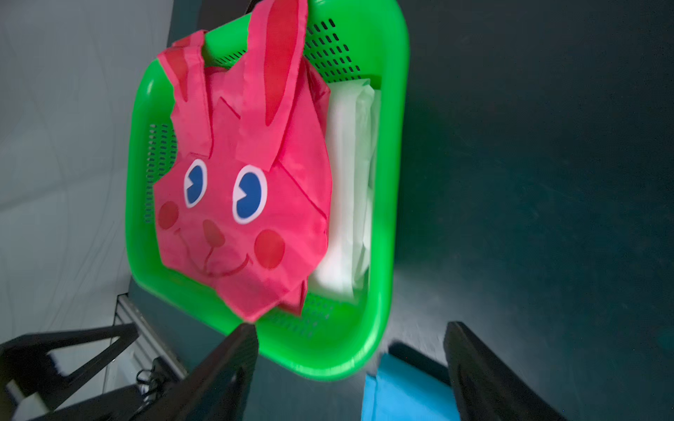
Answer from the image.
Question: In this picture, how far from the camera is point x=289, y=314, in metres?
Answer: Approximately 0.211 m.

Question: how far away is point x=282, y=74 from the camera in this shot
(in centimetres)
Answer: 18.9 cm or so.

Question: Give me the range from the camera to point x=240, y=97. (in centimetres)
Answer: Maybe 22.7 cm.

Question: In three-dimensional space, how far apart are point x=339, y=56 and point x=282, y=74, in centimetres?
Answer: I get 5.5 cm.

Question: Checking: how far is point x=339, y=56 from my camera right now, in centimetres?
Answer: Approximately 20.8 cm.

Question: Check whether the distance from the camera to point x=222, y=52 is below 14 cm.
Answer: no

